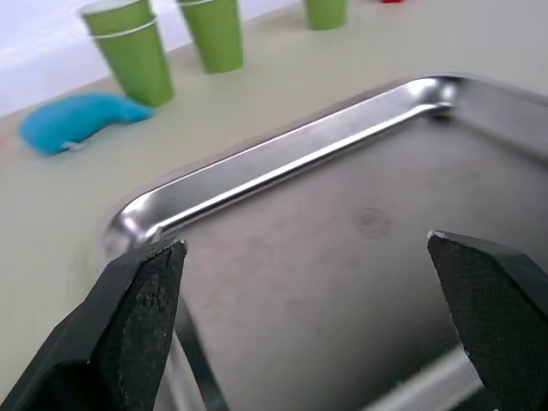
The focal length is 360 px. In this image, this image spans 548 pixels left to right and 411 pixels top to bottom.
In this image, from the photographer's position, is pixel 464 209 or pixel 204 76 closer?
pixel 464 209

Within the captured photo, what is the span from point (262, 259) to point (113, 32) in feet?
0.989

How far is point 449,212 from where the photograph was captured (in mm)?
222

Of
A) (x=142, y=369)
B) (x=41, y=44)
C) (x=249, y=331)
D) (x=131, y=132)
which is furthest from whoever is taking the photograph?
(x=41, y=44)

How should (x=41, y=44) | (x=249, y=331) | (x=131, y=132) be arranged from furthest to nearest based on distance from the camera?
(x=41, y=44)
(x=131, y=132)
(x=249, y=331)

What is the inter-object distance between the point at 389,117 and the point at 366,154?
0.049 metres

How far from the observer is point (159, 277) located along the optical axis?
82mm

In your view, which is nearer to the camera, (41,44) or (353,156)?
(353,156)

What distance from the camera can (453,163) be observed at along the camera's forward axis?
256mm

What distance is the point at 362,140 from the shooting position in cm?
29.5

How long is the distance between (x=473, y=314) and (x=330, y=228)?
0.146 meters

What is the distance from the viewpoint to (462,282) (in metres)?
0.087

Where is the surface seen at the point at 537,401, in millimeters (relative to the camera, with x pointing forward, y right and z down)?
(63, 46, 34)

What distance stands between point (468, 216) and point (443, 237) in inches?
5.56

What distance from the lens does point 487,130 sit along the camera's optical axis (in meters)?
0.272

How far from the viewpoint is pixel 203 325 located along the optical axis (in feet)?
0.622

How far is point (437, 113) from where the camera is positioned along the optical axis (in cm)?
30.2

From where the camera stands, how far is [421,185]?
245 mm

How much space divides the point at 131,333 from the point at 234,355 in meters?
0.118

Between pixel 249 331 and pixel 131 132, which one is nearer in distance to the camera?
pixel 249 331

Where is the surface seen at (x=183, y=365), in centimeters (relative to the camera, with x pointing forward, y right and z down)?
(17.3, -4.3, 7.7)

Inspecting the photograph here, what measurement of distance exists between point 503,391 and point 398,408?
73mm

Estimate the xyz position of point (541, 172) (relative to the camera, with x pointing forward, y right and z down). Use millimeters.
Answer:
(232, 172, -21)
